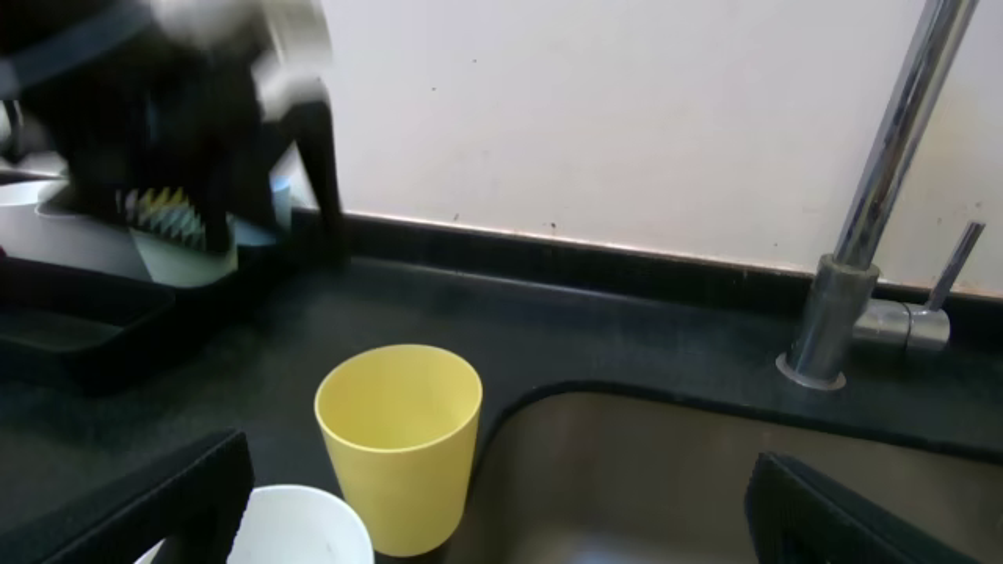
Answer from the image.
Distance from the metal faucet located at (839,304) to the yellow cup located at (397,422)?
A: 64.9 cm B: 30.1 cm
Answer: B
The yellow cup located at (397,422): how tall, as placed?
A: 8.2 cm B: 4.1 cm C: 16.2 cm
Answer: A
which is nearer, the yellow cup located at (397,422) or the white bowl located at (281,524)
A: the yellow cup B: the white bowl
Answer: B
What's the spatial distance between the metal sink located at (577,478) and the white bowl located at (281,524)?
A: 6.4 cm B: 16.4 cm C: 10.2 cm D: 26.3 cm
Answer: B
